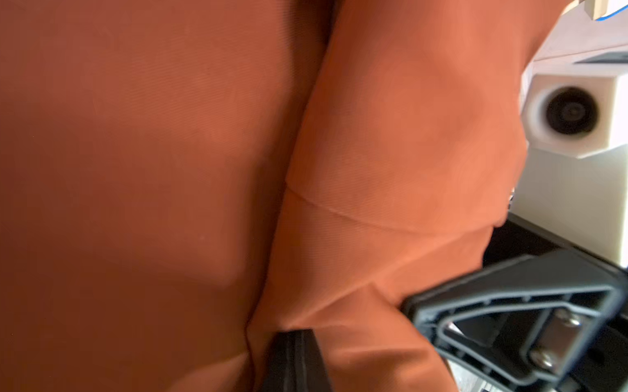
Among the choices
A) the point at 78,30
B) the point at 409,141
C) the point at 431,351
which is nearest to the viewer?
the point at 78,30

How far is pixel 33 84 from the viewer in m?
0.047

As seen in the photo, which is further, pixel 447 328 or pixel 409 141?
pixel 447 328

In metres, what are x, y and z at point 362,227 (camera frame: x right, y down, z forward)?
(0.013, 0.008, 0.079)

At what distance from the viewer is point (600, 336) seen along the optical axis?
126 mm

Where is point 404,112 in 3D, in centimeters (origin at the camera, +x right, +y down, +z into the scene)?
(2.1, -1.9, 6.5)

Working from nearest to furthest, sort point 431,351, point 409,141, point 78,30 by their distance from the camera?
point 78,30 → point 409,141 → point 431,351

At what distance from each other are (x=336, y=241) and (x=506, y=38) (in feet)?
0.231

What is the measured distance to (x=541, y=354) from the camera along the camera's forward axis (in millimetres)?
121

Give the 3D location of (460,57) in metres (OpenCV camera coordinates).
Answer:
(0.034, -0.030, 0.065)

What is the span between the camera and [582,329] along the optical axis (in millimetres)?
117

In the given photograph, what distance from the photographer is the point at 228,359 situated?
8.5 cm

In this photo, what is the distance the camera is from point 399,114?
0.215 ft

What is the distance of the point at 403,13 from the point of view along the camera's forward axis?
0.058m

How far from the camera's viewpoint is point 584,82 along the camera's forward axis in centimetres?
10.3

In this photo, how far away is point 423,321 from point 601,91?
0.096 metres

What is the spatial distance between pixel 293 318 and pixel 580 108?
12.6 cm

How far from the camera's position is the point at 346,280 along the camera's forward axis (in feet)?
0.274

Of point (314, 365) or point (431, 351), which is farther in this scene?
point (431, 351)

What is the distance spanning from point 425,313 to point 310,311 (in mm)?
45

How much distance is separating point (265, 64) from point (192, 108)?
20 millimetres

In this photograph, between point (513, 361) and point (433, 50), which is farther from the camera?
point (513, 361)

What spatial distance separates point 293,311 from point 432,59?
7.4 cm
